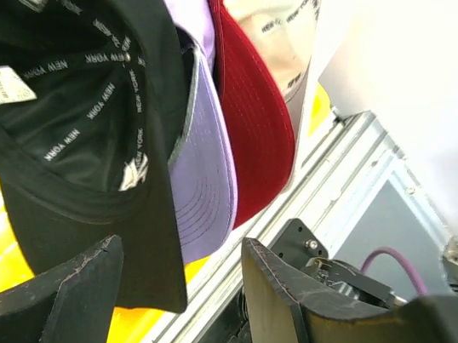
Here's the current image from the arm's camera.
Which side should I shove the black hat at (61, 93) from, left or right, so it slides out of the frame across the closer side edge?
Right.
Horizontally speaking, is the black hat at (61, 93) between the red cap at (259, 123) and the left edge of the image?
Yes.
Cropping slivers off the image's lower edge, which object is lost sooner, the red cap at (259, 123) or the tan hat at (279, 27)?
The red cap.
